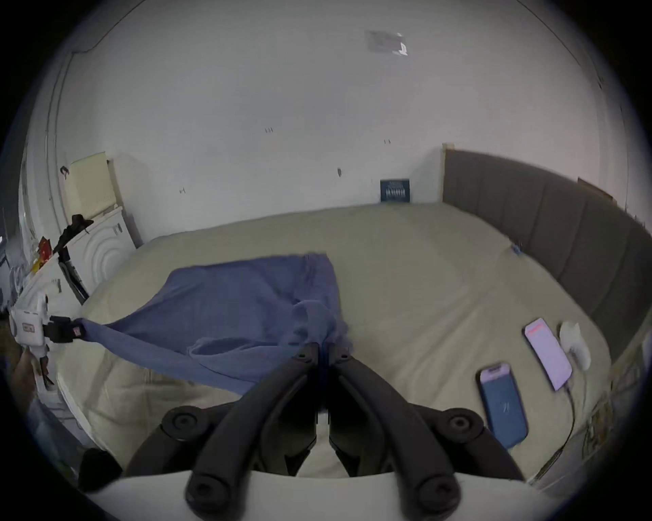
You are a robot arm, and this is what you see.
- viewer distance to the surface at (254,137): 33.1 inches
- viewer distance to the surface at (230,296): 15.9 inches
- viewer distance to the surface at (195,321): 13.6 inches
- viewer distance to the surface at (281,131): 32.9 inches
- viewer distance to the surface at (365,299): 15.6 inches
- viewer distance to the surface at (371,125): 32.6 inches
